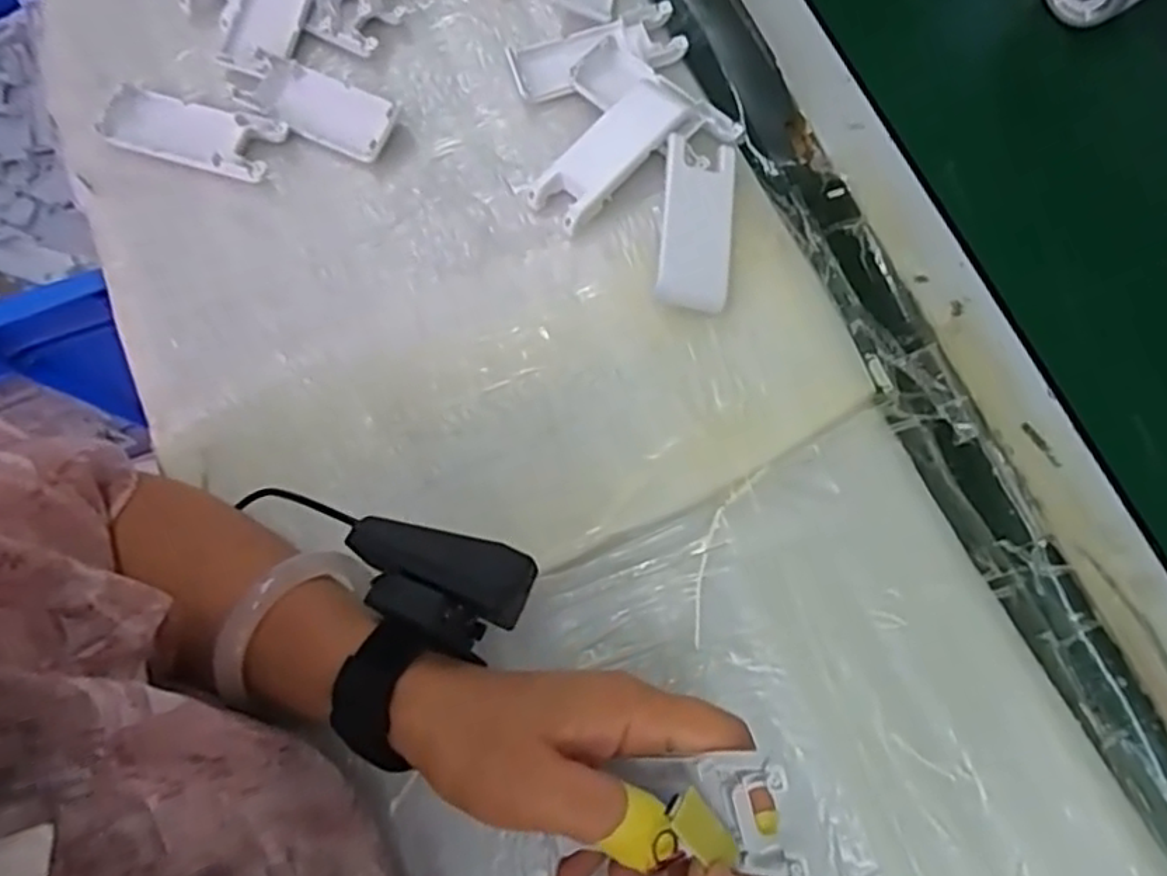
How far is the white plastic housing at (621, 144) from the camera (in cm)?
44.9
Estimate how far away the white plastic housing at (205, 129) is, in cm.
46.5
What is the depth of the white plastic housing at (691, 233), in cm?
43.5
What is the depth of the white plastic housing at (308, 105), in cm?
47.1
